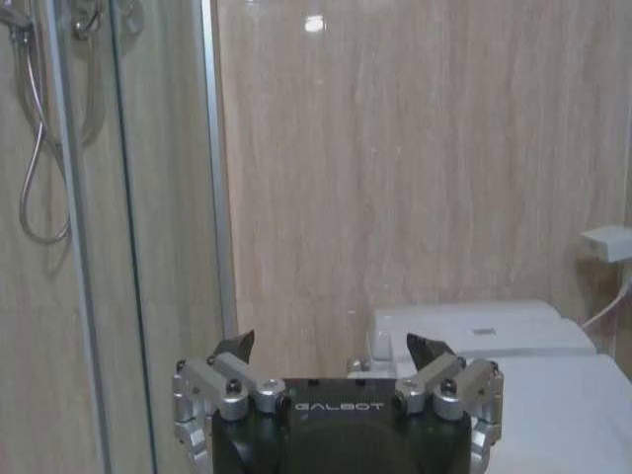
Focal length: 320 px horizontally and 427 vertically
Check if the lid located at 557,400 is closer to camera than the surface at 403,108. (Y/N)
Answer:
Y
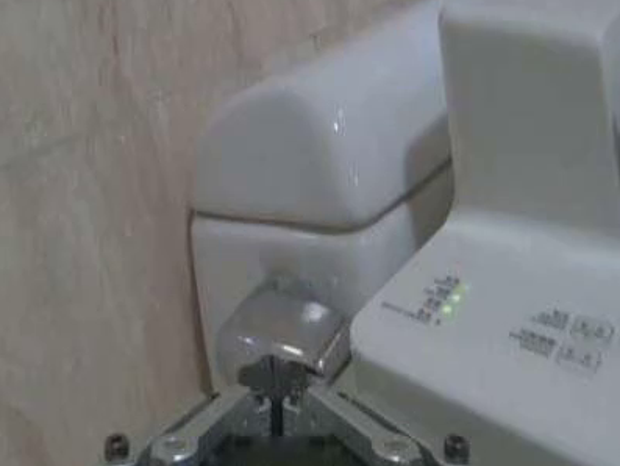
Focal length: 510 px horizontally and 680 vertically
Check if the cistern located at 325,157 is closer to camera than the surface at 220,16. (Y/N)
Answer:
Y
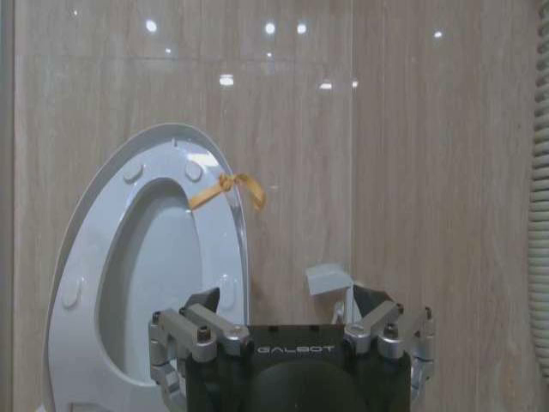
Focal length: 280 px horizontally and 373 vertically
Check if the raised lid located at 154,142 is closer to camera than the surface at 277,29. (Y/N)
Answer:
Y
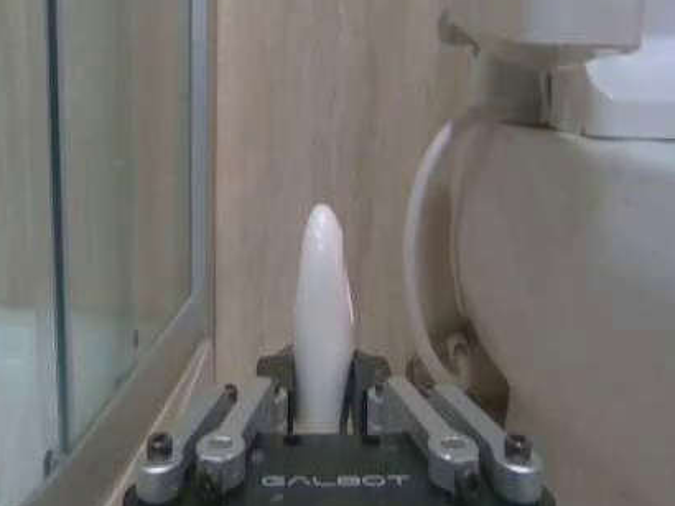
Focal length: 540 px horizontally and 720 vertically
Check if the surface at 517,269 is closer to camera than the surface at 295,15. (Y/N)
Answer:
Y
